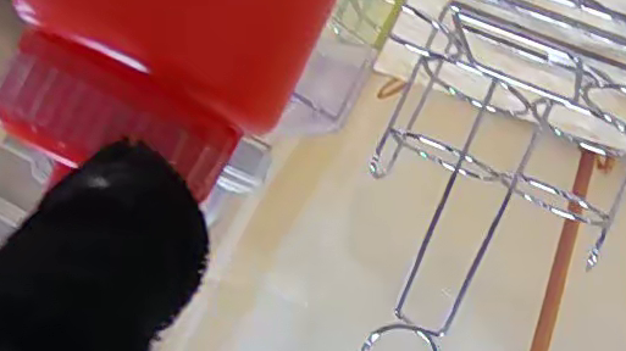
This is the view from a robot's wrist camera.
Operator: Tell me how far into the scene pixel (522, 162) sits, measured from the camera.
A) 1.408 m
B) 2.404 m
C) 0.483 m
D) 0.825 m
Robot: C)
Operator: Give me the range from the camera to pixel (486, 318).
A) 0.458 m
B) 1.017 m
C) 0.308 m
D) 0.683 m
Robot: A)
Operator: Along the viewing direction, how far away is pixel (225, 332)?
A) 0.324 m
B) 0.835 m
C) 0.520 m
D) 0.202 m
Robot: C)
